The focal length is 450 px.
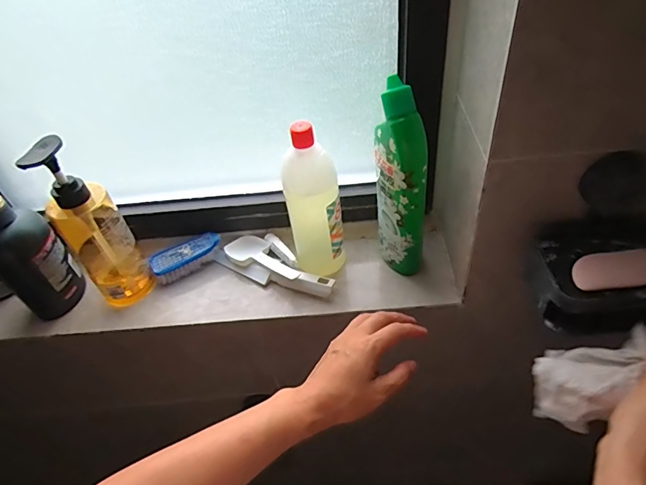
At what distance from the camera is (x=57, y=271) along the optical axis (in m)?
0.55

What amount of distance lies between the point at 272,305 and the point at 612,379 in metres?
0.36

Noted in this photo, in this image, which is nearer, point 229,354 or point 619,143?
point 619,143

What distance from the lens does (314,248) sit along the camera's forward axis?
545 mm

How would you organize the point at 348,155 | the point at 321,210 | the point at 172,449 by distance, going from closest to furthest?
the point at 172,449, the point at 321,210, the point at 348,155

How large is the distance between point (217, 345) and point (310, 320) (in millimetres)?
135

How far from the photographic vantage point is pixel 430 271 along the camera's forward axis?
22.85 inches

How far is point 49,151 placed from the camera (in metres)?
0.46

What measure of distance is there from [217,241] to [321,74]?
10.24 inches

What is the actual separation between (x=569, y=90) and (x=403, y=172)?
0.16 meters

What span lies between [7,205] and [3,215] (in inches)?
0.60

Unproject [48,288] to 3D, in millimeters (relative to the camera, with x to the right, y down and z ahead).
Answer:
(-332, 56, 548)

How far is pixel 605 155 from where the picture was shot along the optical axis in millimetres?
386

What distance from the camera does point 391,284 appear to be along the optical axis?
1.883 ft

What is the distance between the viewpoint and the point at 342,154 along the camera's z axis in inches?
22.30

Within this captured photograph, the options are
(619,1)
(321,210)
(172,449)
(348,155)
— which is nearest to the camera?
(619,1)

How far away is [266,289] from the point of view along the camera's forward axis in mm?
580

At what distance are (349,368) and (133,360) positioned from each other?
0.35m

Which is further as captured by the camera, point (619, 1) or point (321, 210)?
point (321, 210)

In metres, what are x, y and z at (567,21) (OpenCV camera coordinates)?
(0.173, -0.156, 0.313)

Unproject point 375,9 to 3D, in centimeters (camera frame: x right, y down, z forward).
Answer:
(5.3, -23.3, 44.3)

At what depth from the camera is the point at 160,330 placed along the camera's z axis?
563 millimetres

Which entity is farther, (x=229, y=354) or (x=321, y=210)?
(x=229, y=354)
